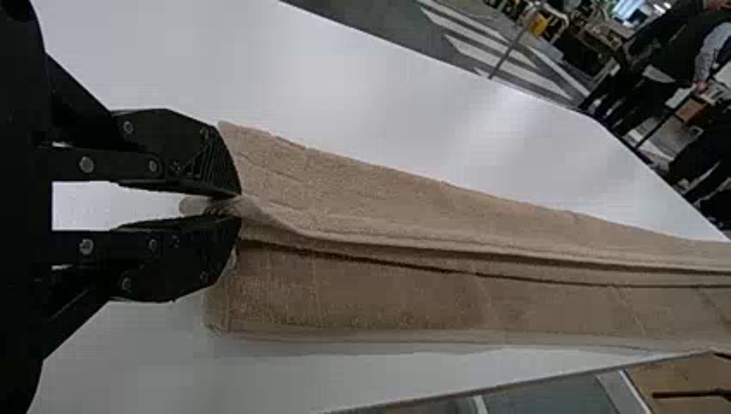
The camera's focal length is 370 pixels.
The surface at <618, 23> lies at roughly 7683 mm from the camera.
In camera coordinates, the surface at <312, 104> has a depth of 411 mm.
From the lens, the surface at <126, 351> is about 179 mm away.
